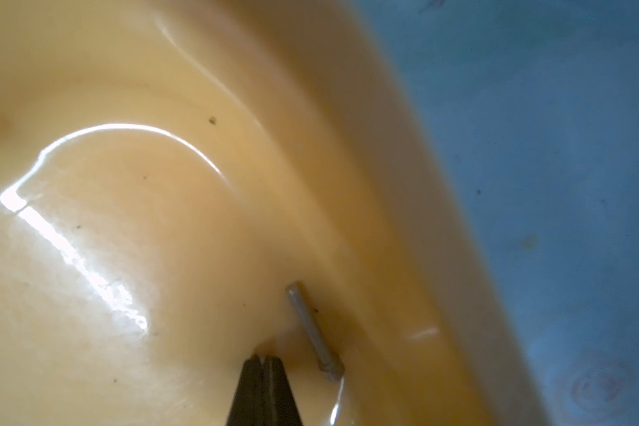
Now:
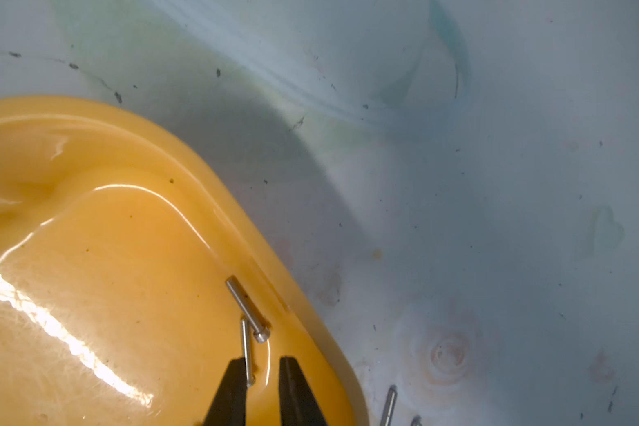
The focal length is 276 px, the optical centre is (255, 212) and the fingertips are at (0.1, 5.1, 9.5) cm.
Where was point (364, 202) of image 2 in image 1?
[519, 155]
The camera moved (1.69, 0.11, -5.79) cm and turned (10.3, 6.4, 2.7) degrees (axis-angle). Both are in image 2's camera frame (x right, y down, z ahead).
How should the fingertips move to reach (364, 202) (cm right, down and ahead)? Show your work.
Match in image 1: (519, 155)
Lens distortion: small
Without the rotation = (519, 155) rotated by (-10.3, -6.4, -2.7) degrees = (459, 198)
Parallax in x = 459 - 364 = 95 px
Pixels from centre = 459 - 255 = 204 px
Depth = (focal length * move right - pixels from centre * move ahead) / parallax = (276 * 1.69 - 204 * (-5.79)) / 95 = (466.44 - (-1181.16)) / 95 = 1647.6 / 95 = 17.3 cm
Right of the camera = (x - centre x) * depth / focal length = (364 - 255) * 17.3 / 276 = 6.8 cm
Down from the camera = (y - centre y) * depth / focal length = (202 - 212) * 17.3 / 276 = -0.6 cm
From the fingertips = (right, down, depth) - fingertips = (6.8, -0.6, 17.3) - (0.1, 5.1, 9.5) = (6.7, -5.7, 7.8) cm
If I closed now, would that point be between the fingertips? no
